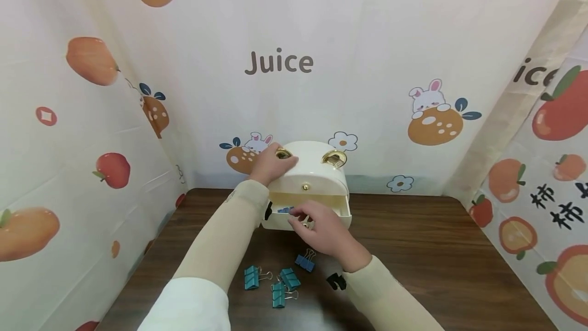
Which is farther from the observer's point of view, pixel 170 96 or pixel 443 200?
pixel 443 200

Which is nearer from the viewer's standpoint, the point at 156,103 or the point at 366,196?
the point at 156,103

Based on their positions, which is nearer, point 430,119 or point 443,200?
point 430,119

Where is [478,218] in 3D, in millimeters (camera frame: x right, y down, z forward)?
(583, 184, 675)

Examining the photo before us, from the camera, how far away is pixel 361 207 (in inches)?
29.35

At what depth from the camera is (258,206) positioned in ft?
1.35

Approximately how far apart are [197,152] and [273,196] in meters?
0.31

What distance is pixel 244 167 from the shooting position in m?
0.72

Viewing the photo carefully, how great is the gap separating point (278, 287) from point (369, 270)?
0.860ft

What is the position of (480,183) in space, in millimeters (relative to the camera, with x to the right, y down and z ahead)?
(573, 61, 657)

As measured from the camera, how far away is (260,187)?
429 mm

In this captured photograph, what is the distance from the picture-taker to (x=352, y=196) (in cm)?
78.4

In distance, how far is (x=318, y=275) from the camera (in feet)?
1.78

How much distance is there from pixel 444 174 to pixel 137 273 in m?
0.98

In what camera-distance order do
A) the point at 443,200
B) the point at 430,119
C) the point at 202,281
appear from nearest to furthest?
1. the point at 202,281
2. the point at 430,119
3. the point at 443,200

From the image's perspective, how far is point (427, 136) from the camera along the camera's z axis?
2.036 feet

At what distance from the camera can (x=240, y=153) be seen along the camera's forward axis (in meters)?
0.68

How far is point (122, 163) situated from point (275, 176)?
0.40 metres

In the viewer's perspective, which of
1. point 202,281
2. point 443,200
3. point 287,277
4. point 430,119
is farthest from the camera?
point 443,200

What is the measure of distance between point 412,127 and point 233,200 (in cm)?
53.6

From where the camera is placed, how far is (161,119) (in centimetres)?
64.1

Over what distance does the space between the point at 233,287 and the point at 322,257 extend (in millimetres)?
235

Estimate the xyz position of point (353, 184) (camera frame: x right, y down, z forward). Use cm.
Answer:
(21.5, 7.5, 76.7)
